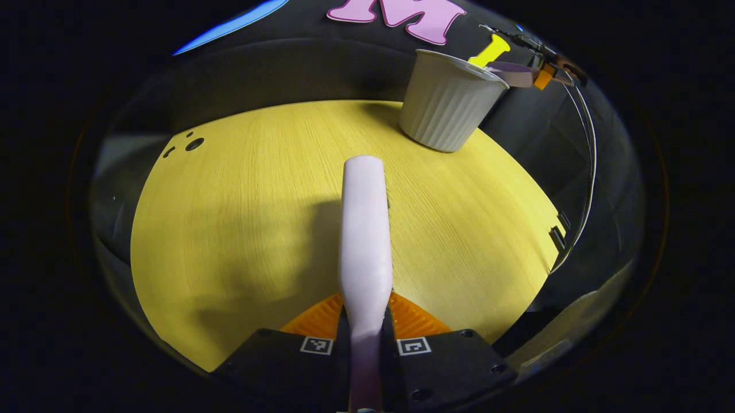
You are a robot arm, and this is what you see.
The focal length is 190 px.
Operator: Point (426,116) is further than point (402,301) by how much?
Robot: ~18.0 centimetres.
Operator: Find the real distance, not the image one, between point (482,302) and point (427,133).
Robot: ~35.5 centimetres.
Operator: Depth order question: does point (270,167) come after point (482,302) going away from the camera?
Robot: Yep.
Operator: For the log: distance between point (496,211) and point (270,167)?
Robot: ~40.3 centimetres.
